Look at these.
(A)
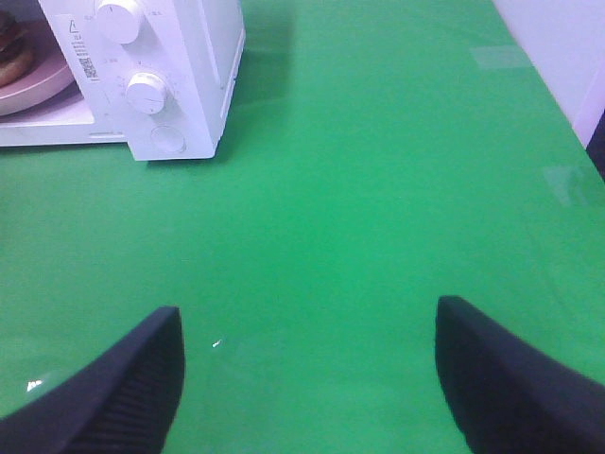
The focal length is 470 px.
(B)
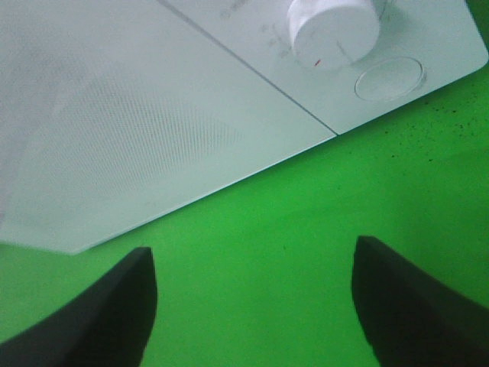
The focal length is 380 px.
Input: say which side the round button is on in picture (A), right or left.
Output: Left.
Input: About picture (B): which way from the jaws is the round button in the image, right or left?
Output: Right.
